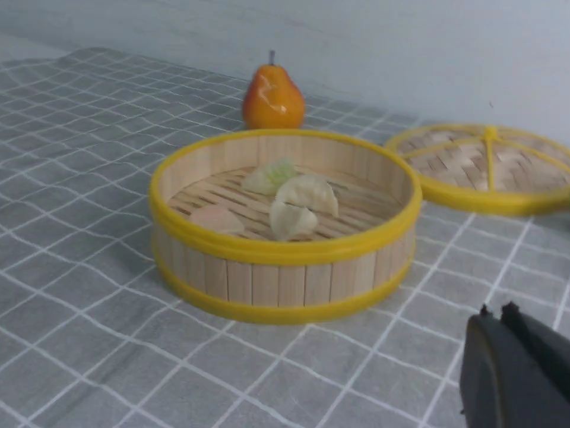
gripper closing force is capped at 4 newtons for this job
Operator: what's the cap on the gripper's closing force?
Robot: the closing force is capped at 4 newtons.
Operator: how far apart the surface at x=132, y=337 and the steamer seen at x=280, y=285
Use millimetres.
Robot: 112mm
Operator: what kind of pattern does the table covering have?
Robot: it's grey with a grid of pale lines.
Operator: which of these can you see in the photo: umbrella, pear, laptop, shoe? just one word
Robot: pear
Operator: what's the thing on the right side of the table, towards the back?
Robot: it's a round woven lid with a yellow rim.
